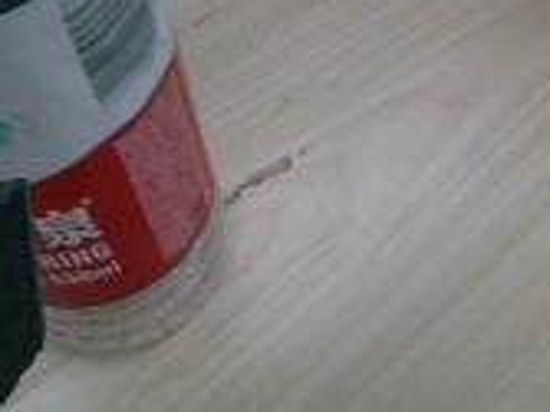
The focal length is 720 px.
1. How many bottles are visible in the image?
There is one bottle visible.
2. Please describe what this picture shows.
The picture shows the lower part of a clear bottle with a red and white label standing on a pale wood-grain surface, with part of a dark object at the left edge.
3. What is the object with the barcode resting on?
The bottle is resting on a pale surface with a wood-grain pattern.
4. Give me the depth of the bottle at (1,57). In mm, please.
114
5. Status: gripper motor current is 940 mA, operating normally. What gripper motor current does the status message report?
940 mA
